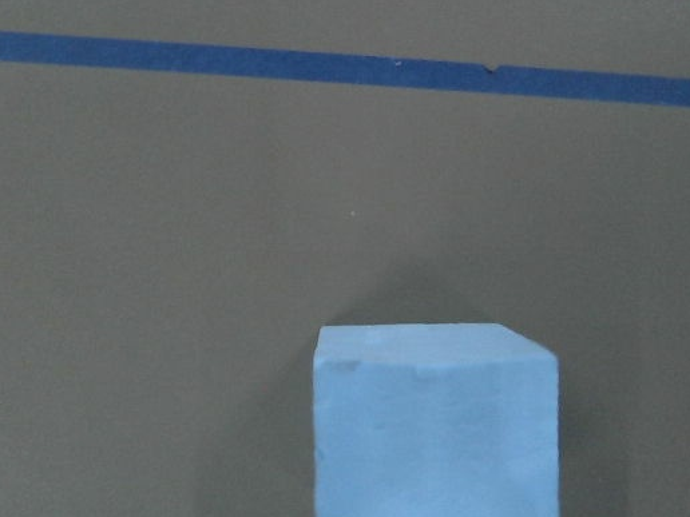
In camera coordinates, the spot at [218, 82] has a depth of 8.2 inches.
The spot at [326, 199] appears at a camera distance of 8.3 inches.
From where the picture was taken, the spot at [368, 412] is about 6.0 inches away.
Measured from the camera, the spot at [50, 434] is 8.3 inches away.
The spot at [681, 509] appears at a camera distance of 8.6 inches.
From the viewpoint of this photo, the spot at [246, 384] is 8.4 inches away.
